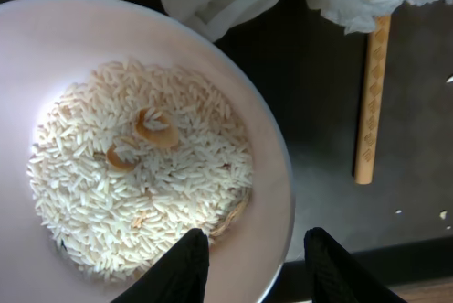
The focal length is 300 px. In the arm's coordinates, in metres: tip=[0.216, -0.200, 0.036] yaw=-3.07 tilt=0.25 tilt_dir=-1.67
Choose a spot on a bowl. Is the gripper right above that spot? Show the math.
Bowl: pixel (0, 74)
Spot straight below the gripper: (248, 209)
Offset right in the image: about -0.079 m
Offset up in the image: about 0.053 m
Image right, in the arm's axes = (cos(yaw), sin(yaw)) = (cos(-3.07), sin(-3.07)) = (-0.997, -0.072)
Image up, in the arm's axes = (-sin(yaw), cos(yaw)) = (0.072, -0.997)
Move = offset right * image right + offset up * image up = -0.079 * (-0.997, -0.072) + 0.053 * (0.072, -0.997) = (0.083, -0.047) m
New position = tip + move = (0.216, -0.200) + (0.083, -0.047) = (0.299, -0.247) m
Length of the move = sqrt(0.083^2 + (-0.047)^2) = 0.095 m
Lined up (within 0.02 m)? 0.095 >= 0.02, so no
